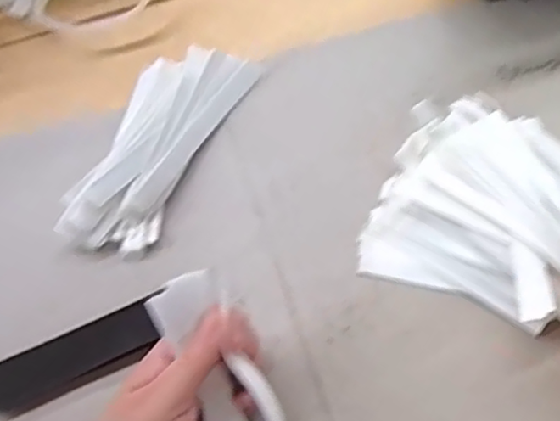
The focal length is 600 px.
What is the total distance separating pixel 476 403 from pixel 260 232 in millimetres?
197

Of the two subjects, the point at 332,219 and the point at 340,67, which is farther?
the point at 340,67

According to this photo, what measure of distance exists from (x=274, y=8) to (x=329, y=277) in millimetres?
237

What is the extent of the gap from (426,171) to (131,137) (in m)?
0.211

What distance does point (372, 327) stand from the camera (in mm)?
410

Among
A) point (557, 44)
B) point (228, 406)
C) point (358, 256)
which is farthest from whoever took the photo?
point (557, 44)

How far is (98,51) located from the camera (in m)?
0.528

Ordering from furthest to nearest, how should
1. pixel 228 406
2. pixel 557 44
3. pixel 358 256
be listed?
pixel 557 44, pixel 358 256, pixel 228 406

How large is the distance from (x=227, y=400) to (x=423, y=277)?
0.151 meters

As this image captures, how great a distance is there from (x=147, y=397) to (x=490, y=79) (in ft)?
1.128

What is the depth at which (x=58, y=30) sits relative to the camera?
21.21 inches

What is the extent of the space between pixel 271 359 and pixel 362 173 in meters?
0.154

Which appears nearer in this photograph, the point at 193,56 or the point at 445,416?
the point at 445,416

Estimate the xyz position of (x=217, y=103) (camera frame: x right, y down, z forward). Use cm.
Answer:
(-4.2, -8.0, 49.1)

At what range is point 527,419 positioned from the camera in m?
0.363

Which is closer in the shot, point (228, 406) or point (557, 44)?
point (228, 406)

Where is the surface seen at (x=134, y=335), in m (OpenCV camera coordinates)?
(-0.092, 0.085, 0.429)

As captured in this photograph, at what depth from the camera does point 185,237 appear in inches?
18.09

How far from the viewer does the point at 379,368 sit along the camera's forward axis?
1.309 feet

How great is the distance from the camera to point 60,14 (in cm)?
54.5

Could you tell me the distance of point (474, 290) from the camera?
0.387m

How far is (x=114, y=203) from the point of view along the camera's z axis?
45.9 centimetres

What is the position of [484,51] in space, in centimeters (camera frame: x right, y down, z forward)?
(17.1, -13.3, 48.4)
